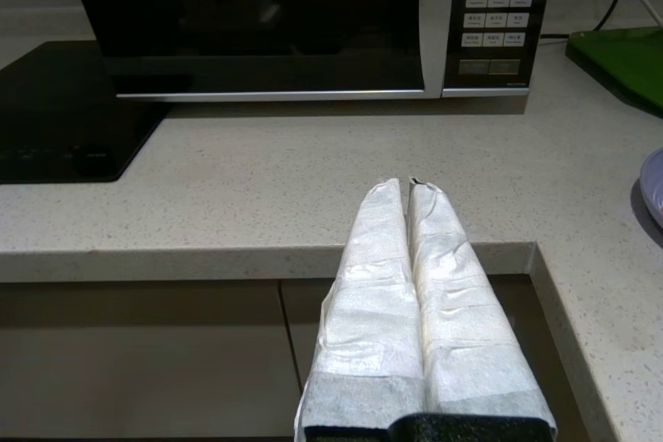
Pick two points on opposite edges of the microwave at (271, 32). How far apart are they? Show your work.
Real span: about 46.7 cm
Opposite edges: (94, 32), (539, 32)
Apparent span = 539 - 94 = 445 px
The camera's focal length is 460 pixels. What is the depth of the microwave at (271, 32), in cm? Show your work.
Depth = focal length * real span / apparent span = 460 * 46.7 / 445 = 48.3 cm
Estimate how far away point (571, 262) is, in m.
0.353
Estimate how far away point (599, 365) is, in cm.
29.2
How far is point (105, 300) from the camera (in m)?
0.422
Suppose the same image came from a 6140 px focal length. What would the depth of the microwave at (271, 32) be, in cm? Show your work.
Depth = focal length * real span / apparent span = 6140 * 46.7 / 445 = 644.4 cm
